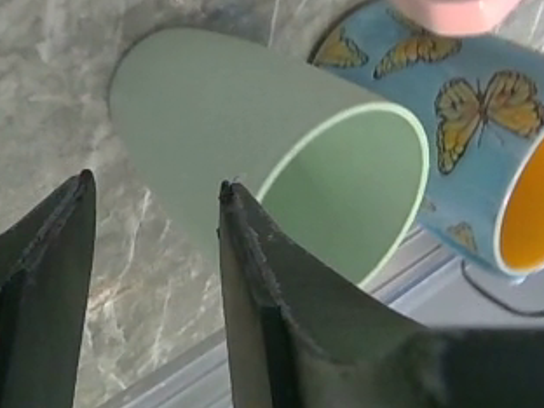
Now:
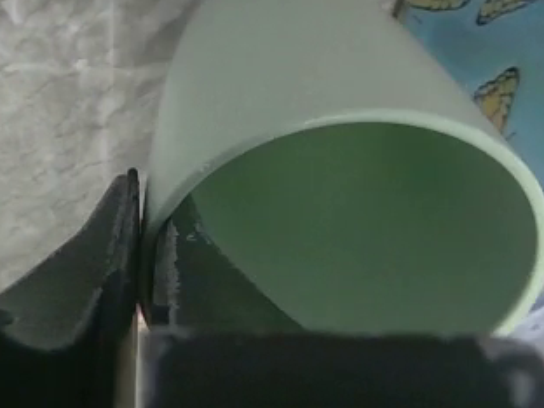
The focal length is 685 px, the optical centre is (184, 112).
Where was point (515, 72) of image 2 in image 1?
hidden
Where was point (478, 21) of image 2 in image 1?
[375, 76]
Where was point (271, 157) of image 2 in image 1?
hidden
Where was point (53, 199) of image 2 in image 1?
hidden
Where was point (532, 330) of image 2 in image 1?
hidden
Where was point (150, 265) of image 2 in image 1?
on the gripper
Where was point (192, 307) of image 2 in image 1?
on the gripper
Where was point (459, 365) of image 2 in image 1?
on the gripper
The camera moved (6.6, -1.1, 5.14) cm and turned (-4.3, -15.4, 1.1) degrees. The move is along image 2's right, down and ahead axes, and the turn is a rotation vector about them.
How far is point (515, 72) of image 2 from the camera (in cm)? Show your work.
Same point in image 1: hidden, so can't triangulate
Estimated depth ≈ 19.1 cm
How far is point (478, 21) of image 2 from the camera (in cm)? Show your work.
Same point in image 1: (375, 76)
Lens distortion: small
Without the rotation = (375, 76) rotated by (4.3, 15.4, -1.1) degrees = (596, 10)
Disparity in x = 596 - 478 = 118 px
Pixels from centre = 596 - 184 = 412 px
Depth = (focal length * move right - pixels from centre * move ahead) / disparity = (685 * 6.6 - 412 * 5.14) / 118 = (4521 - 2117.68) / 118 = 2403.32 / 118 = 20.4 cm
